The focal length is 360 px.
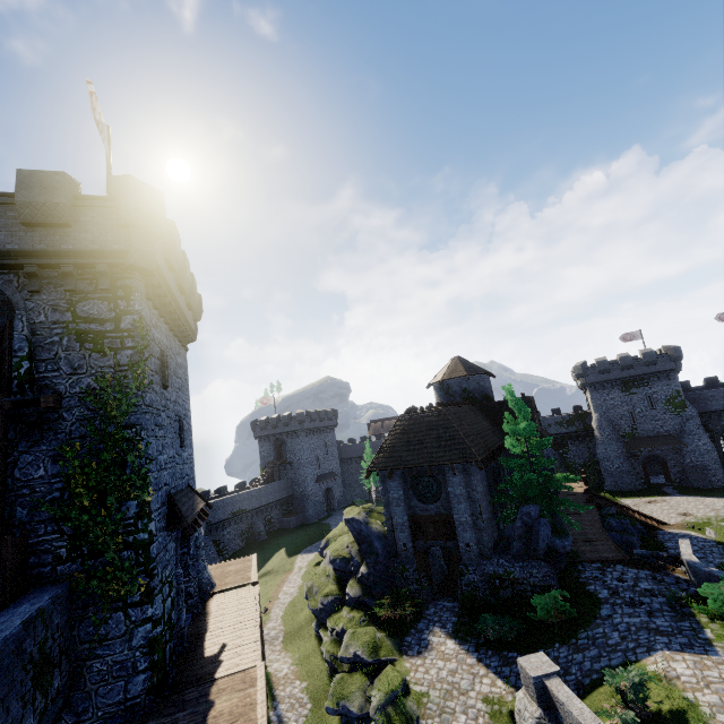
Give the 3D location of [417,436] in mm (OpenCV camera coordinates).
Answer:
(3514, 4650, 22719)

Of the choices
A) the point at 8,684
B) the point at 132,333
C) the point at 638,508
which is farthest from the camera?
the point at 638,508

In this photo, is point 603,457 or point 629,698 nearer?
point 629,698

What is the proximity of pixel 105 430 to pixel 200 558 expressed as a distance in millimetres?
11081

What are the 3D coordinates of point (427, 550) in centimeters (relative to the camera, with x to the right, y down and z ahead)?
(385, 1115, 2144)

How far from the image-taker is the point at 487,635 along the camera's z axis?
16.2 meters

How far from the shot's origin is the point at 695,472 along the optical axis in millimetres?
43594

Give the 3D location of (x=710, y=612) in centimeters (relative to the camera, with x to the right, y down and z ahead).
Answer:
(1270, 912, 1317)

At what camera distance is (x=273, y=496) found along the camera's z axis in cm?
5453

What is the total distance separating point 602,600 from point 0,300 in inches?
1023

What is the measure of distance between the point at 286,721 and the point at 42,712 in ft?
41.9

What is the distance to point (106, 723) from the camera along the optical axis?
10180mm

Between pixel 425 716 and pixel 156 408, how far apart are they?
15.4 m

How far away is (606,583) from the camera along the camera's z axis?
54.7 ft

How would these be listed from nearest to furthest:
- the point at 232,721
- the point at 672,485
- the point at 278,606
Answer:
1. the point at 232,721
2. the point at 278,606
3. the point at 672,485

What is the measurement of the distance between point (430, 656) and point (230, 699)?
32.4 feet

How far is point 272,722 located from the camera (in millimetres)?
17156

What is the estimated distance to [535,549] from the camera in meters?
18.5

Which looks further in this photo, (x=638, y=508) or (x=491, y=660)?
(x=638, y=508)

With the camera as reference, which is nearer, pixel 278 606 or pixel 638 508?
pixel 278 606

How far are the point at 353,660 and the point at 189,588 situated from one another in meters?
8.44

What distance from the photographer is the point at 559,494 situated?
32438 millimetres

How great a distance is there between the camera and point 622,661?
12.4m
